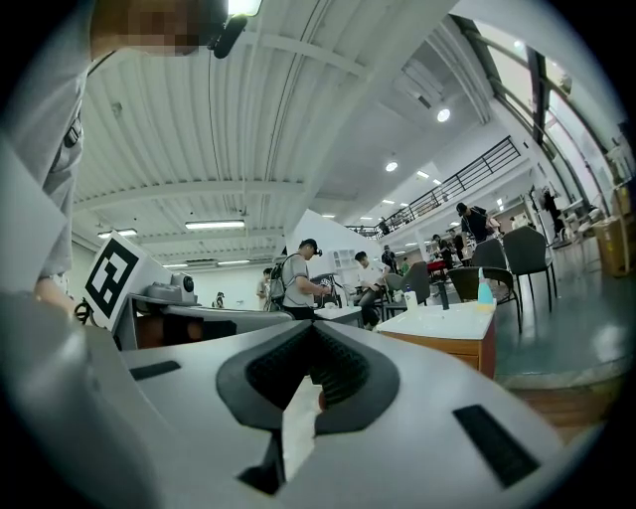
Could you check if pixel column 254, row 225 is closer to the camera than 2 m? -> No.
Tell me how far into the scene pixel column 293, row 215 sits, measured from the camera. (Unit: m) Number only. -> 3.24
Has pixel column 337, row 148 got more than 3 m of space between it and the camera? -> No.
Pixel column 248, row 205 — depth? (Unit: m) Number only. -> 2.84
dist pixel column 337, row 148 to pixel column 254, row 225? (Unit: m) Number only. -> 2.81
